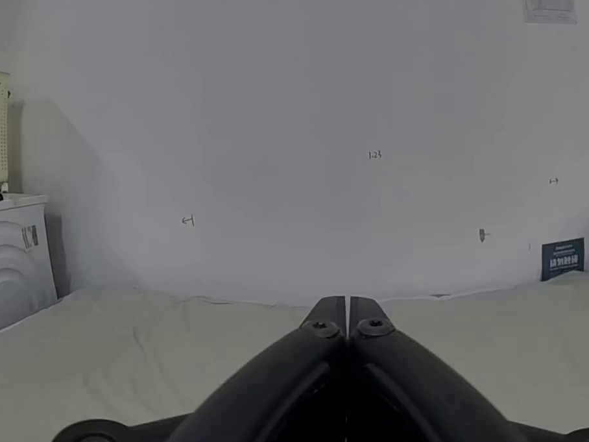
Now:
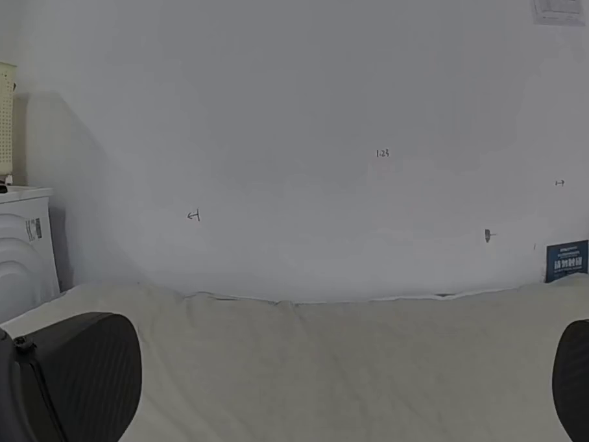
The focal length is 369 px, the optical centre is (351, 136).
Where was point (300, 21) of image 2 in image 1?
[291, 24]
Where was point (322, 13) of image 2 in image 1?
[313, 15]
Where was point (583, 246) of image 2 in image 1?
[578, 244]
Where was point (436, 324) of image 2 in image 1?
[431, 325]
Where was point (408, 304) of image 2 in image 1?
[403, 305]
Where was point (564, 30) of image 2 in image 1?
[556, 28]
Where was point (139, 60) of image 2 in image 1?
[132, 66]
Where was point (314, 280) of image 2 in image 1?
[309, 283]
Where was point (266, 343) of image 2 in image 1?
[261, 346]
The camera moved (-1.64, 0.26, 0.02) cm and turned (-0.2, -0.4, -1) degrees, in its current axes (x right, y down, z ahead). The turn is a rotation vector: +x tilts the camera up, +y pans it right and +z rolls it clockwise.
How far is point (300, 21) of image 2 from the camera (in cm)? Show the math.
Same point in image 1: (291, 24)
Lens distortion: small
With the camera's turn undone = (291, 24) rotated by (0.2, 0.4, 1) degrees = (296, 22)
Shift in x = 296 - 300 = -4 px, too small to triangulate
Estimated depth ≈ 119.1 cm
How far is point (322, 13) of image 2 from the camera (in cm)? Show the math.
Same point in image 1: (313, 15)
Lens distortion: small
With the camera's turn undone = (313, 15) rotated by (0.2, 0.4, 1) degrees = (318, 13)
Shift in x = 318 - 322 = -4 px, too small to triangulate
Estimated depth ≈ 118.9 cm
